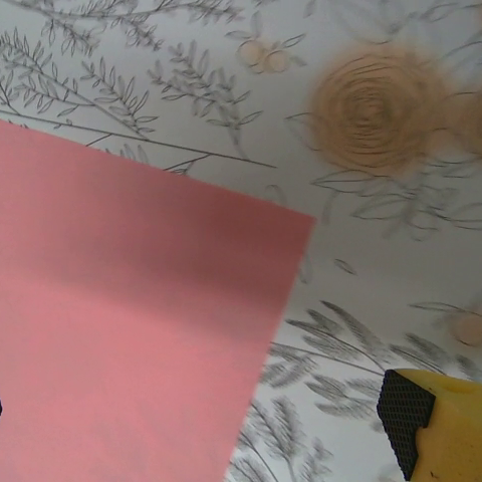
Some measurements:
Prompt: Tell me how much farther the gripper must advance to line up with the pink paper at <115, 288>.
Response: Approx. 5.9 centimeters.

